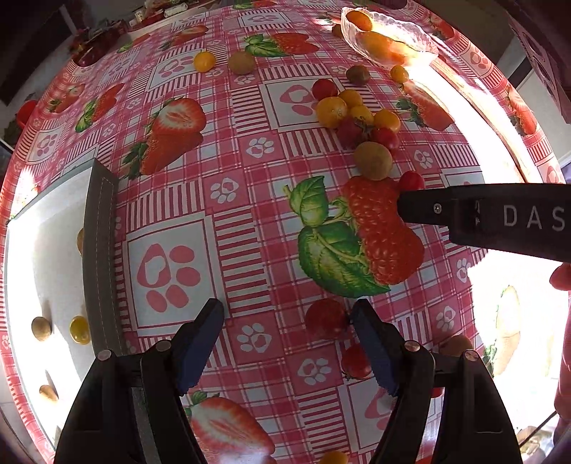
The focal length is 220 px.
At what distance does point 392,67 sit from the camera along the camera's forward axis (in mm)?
165

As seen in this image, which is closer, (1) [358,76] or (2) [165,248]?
(2) [165,248]

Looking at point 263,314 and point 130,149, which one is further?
point 130,149

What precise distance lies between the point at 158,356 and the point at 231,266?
0.069 meters

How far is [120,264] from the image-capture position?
123 millimetres

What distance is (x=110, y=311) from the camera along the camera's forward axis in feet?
0.341

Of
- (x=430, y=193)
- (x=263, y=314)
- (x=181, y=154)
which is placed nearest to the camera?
(x=430, y=193)

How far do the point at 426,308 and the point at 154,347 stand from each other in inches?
5.95

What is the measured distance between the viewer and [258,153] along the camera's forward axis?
5.52 inches

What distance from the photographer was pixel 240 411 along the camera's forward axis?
4.08 inches

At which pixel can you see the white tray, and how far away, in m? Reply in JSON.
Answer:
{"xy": [102, 257], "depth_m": 0.107}

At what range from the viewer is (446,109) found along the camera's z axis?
16.2 centimetres

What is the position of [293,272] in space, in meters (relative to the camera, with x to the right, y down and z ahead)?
(0.003, 0.016, 0.123)

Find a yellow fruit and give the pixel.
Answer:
(79, 329)

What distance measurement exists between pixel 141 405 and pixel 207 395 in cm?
5.7

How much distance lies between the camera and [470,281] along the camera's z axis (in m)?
0.122

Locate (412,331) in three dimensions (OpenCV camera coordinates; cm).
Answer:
(7.9, 5.5, 11.6)

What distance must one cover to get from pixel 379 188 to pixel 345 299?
7.7 cm

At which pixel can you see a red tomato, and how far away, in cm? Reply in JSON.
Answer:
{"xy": [326, 318], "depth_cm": 11.0}

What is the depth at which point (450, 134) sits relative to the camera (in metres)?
0.152
